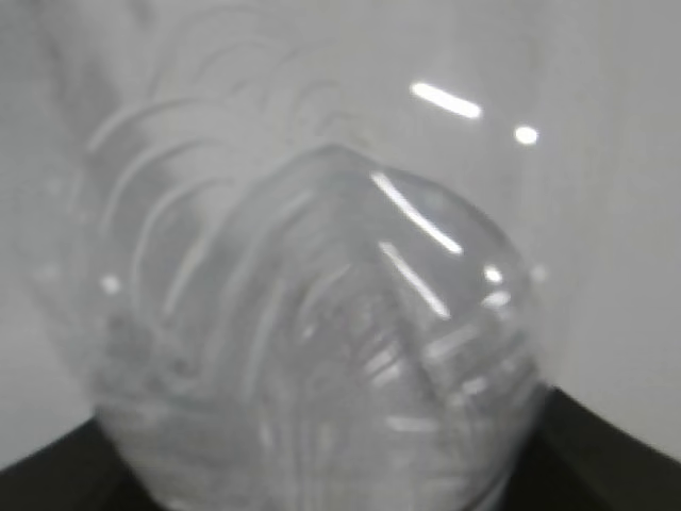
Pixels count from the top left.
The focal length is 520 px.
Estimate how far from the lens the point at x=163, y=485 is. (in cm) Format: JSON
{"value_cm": 7.8}

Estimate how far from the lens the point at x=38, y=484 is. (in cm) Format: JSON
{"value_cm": 6.3}

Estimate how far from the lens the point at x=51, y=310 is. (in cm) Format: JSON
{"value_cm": 26.5}

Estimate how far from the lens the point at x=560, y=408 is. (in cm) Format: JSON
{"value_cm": 8.5}

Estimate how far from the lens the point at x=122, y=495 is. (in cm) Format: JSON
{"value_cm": 6.3}

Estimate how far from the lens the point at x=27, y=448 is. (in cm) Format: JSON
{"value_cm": 23.8}

